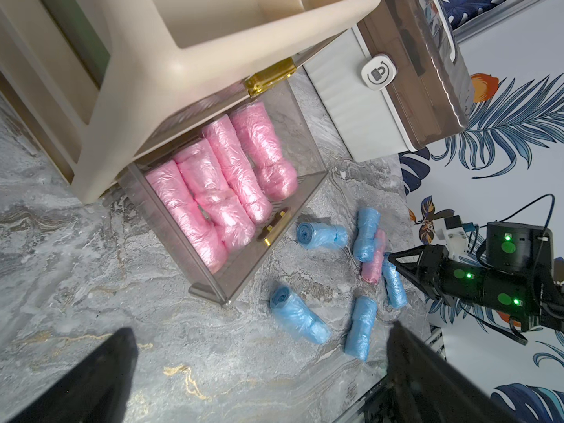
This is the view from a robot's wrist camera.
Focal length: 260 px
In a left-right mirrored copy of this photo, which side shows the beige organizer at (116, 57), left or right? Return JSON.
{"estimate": "right"}
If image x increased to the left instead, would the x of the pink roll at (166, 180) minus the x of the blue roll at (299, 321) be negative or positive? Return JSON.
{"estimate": "positive"}
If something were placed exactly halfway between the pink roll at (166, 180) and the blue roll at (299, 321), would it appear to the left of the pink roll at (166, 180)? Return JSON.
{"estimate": "no"}
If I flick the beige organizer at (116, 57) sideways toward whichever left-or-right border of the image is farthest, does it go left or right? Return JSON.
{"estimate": "right"}
